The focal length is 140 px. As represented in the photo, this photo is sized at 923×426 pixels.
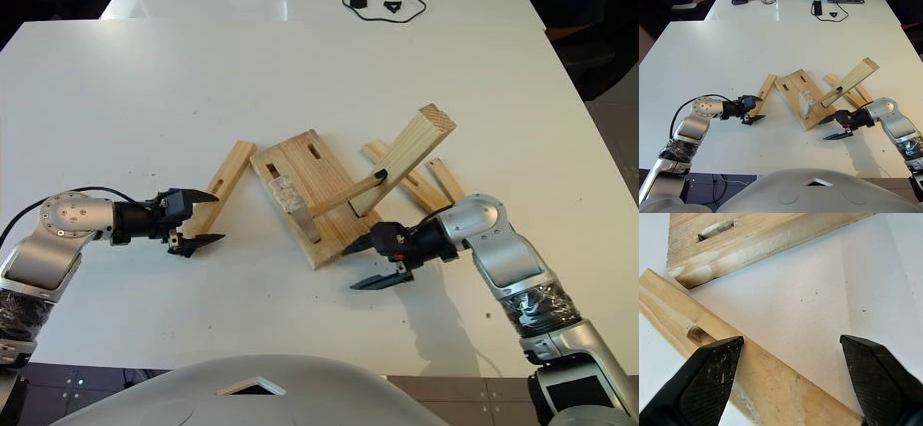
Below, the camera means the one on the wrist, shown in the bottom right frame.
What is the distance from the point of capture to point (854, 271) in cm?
12.3

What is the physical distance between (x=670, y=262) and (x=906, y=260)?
20.9cm

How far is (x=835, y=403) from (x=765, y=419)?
1.66 inches

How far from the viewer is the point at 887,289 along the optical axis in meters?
0.110

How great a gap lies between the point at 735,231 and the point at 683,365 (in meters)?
0.126

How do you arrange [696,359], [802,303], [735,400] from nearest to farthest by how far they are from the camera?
[696,359] < [735,400] < [802,303]

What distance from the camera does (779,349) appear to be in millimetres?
111

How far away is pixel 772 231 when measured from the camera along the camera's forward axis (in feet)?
0.437

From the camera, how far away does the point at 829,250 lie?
13.8 cm

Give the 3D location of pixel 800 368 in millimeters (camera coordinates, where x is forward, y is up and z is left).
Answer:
(101, -36, -14)

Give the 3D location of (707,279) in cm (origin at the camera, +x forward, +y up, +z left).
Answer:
(15.9, 4.1, 7.6)

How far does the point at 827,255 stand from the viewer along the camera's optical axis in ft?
0.446

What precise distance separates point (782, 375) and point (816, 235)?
0.439ft

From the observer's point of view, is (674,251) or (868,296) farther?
(674,251)

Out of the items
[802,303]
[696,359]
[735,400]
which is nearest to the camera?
[696,359]

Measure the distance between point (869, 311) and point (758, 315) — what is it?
3.51 inches

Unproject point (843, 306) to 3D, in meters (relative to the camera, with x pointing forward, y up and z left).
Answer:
(0.113, 0.010, -0.049)

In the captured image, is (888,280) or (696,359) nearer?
(696,359)

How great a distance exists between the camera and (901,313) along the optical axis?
0.100m

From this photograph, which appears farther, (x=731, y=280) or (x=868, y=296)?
(x=731, y=280)

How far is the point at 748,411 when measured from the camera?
0.086 meters

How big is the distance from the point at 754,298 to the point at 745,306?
0.038 ft

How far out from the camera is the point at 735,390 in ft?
0.301
